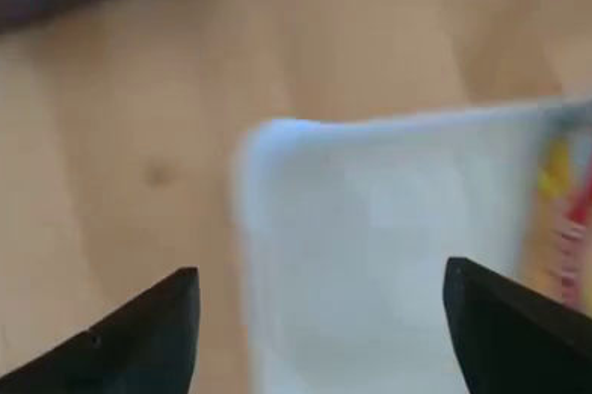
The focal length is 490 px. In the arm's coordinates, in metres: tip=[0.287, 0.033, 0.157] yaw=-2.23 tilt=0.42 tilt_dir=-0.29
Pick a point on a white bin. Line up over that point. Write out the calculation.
White bin: pixel (393, 301)
Where the gripper would land: (339, 255)
Error right in the image: about 0.028 m
Error up in the image: about -0.023 m
Image right, in the arm's axes = (cos(yaw), sin(yaw)) = (cos(-2.23), sin(-2.23)) = (-0.612, -0.790)
Image up, in the arm's axes = (-sin(yaw), cos(yaw)) = (0.790, -0.612)
Move = error right * image right + error up * image up = 0.028 * (-0.612, -0.790) + (-0.023) * (0.790, -0.612) = (-0.035, -0.008) m
Target = tip + move = (0.287, 0.033) + (-0.035, -0.008) = (0.252, 0.025) m
Length of the move = sqrt((-0.035)^2 + (-0.008)^2) = 0.036 m
Lined up already (within 0.02 m)? 0.036 >= 0.02, so no
